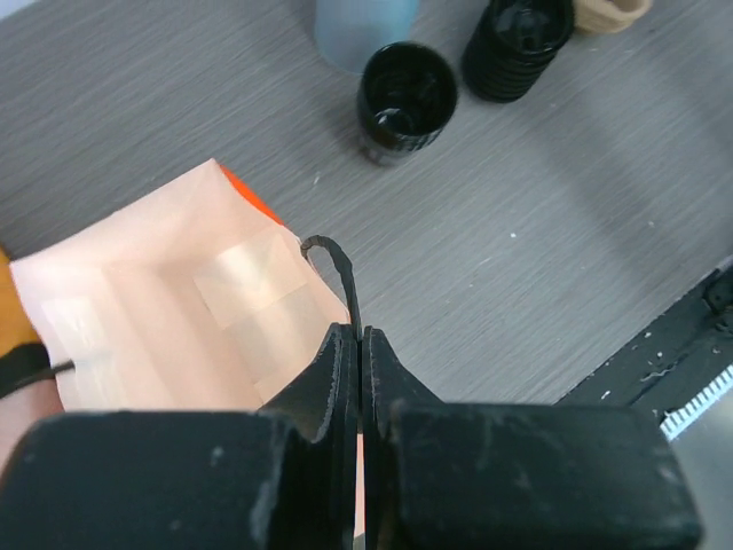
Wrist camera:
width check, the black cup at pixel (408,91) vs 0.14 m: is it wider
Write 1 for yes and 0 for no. 0
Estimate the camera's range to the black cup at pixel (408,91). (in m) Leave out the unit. 0.450
